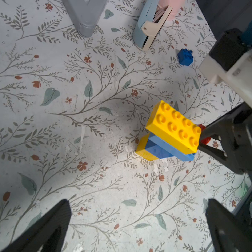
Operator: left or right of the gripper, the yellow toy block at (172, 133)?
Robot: right
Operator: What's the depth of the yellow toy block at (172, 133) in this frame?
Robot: approximately 15.8 centimeters
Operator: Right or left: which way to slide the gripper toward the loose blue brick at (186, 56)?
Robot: right
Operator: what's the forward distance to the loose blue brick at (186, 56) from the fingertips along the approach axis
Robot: approximately 33.9 centimeters
